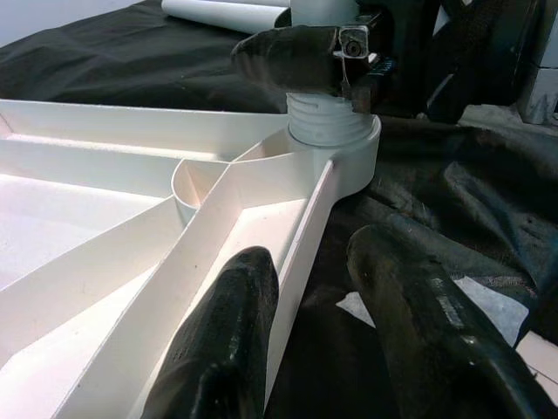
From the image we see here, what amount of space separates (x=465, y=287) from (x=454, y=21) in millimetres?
108

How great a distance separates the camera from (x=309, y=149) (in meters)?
0.183

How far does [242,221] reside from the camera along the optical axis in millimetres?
191

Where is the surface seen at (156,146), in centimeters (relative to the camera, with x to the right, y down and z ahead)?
(-8.7, -4.5, 24.7)

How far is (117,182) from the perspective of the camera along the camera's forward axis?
219mm

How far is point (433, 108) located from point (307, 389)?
4.70 inches

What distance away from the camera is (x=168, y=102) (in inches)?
11.94

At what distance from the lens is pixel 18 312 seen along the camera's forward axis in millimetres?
147

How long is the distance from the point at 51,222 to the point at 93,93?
0.170 metres

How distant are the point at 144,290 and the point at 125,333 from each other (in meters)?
0.016

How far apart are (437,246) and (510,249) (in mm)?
34

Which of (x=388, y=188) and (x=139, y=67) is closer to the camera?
(x=388, y=188)

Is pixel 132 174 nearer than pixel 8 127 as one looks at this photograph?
Yes

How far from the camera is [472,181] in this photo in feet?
0.656

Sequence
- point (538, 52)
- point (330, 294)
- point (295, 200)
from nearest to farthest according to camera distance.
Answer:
point (538, 52) → point (330, 294) → point (295, 200)

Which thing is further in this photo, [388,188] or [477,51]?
[388,188]

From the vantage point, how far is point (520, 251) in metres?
0.168

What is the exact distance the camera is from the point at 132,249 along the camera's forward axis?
0.559 ft

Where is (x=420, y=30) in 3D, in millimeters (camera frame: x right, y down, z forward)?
(50, -64, 125)

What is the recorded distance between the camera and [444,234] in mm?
178

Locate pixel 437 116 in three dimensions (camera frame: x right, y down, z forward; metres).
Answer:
(0.064, -0.038, 0.143)

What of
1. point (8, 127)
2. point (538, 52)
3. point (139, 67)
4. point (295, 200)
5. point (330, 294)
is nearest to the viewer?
point (538, 52)

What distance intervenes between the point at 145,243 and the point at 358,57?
12.8 cm
